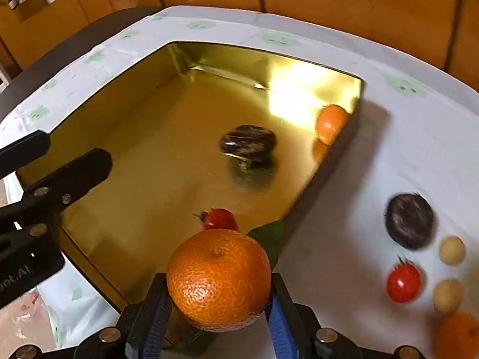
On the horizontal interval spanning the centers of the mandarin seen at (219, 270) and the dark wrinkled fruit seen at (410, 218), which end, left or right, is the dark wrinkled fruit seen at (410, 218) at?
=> right
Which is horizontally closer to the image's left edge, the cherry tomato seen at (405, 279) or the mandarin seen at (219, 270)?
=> the mandarin
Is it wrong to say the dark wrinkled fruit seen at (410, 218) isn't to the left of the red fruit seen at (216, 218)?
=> no
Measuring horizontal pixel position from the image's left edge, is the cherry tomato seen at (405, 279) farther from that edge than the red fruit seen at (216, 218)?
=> yes
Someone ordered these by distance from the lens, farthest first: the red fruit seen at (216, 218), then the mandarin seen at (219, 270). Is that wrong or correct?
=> correct
